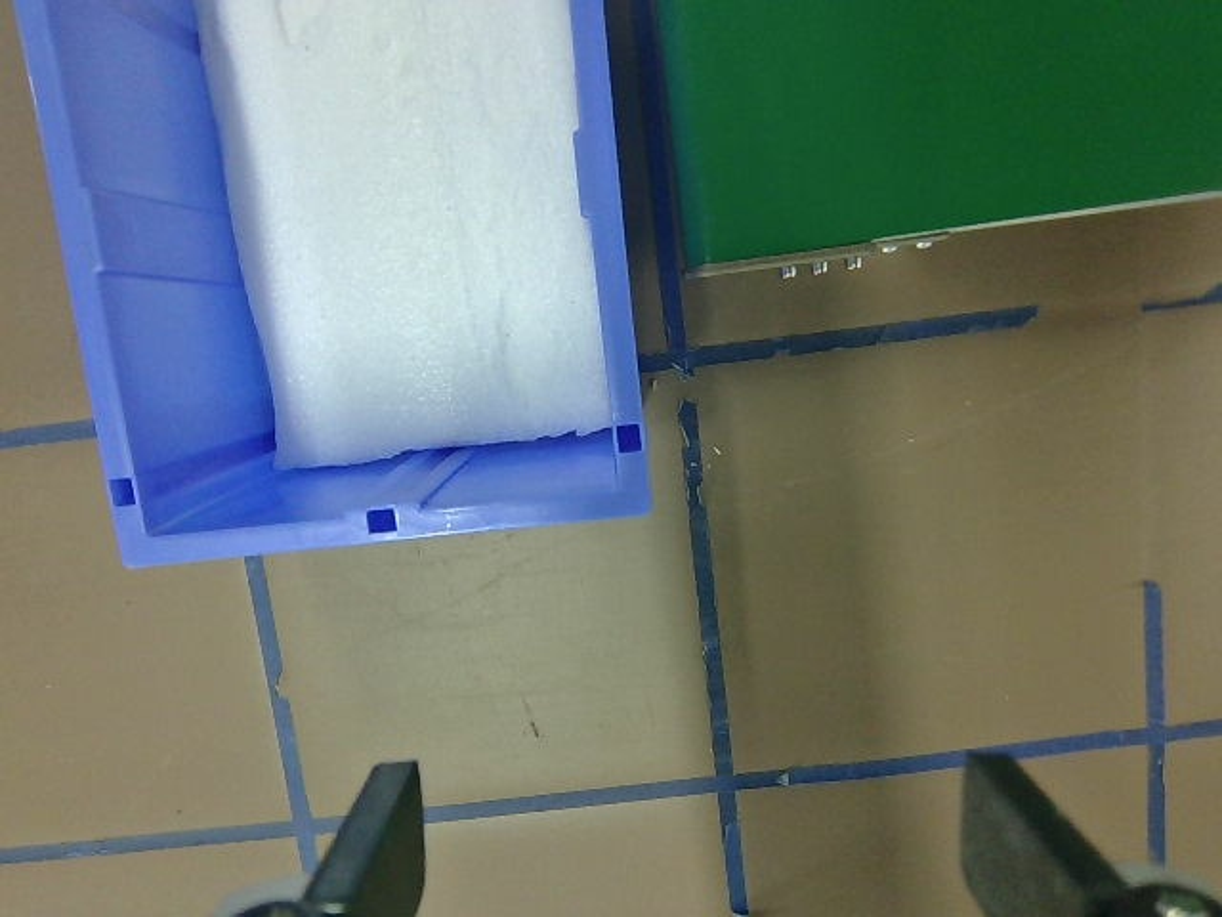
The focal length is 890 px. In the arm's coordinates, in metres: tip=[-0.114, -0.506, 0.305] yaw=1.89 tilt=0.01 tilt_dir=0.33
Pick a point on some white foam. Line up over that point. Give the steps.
White foam: pixel (396, 132)
Where the gripper would land: (643, 499)
Offset right in the picture ≈ -0.107 m
Offset up in the picture ≈ 0.176 m
Picture right, in the arm's axes = (cos(yaw), sin(yaw)) = (cos(1.89), sin(1.89)) = (-0.314, 0.949)
Picture up, in the arm's axes = (-sin(yaw), cos(yaw)) = (-0.949, -0.314)
Move = offset right × picture right + offset up × picture up = -0.107 × (-0.314, 0.949) + 0.176 × (-0.949, -0.314) = (-0.133, -0.157) m
New position = tip + move = (-0.114, -0.506) + (-0.133, -0.157) = (-0.247, -0.663) m
Distance to move = √((-0.133)² + (-0.157)²) = 0.206 m
Already lined up (within 0.02 m)? 0.206 ≥ 0.02, so no
